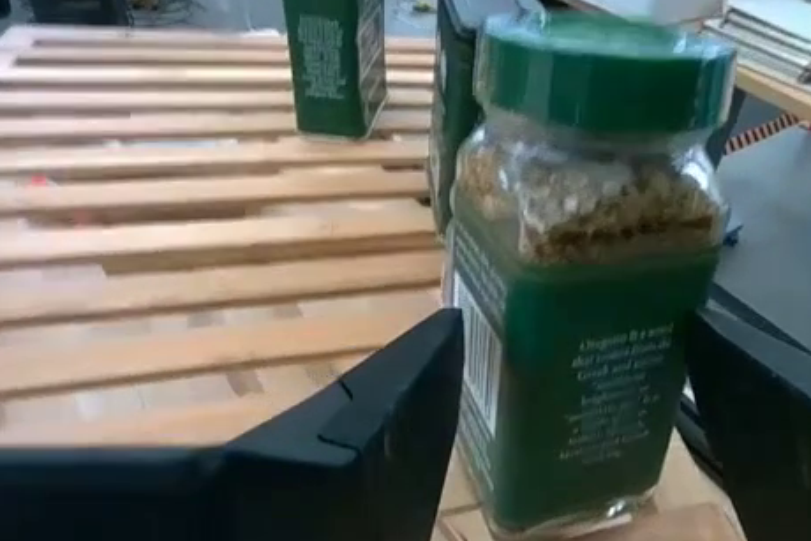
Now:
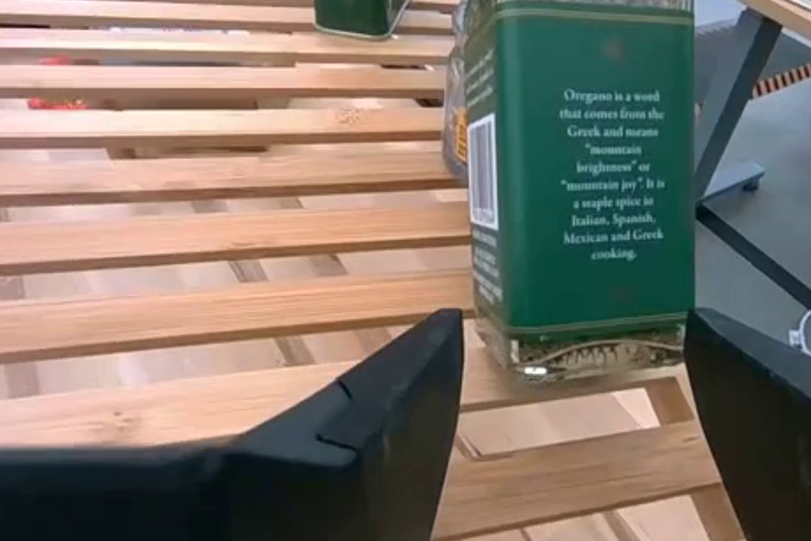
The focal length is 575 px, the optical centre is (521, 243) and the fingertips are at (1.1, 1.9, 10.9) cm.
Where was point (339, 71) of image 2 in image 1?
[320, 176]
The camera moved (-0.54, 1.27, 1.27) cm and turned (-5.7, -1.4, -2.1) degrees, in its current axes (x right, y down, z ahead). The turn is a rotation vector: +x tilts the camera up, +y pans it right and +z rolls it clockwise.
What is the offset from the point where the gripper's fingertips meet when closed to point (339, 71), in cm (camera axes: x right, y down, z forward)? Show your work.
Same point in image 1: (320, 176)
Lens distortion: small
Corrected for the turn = (320, 176) rotated by (5.7, 1.4, 2.1) degrees = (336, 111)
Parallax in y = 111 - 71 = 40 px
Pixels from centre = 111 - 243 = -132 px
Depth = (focal length * move down - pixels from centre * move ahead) / parallax = (575 * 1.27 - (-132) * 1.27) / 40 = (730.25 - (-167.64)) / 40 = 897.89 / 40 = 22.4 cm
Right of the camera = (x - centre x) * depth / focal length = (339 - 521) * 22.4 / 575 = -7.1 cm
Down from the camera = (y - centre y) * depth / focal length = (71 - 243) * 22.4 / 575 = -6.7 cm
From the fingertips = (right, down, depth) - fingertips = (-7.1, -6.7, 22.4) - (1.1, 1.9, 10.9) = (-8.2, -8.6, 11.5) cm
Would the fingertips close on that exact spot? no
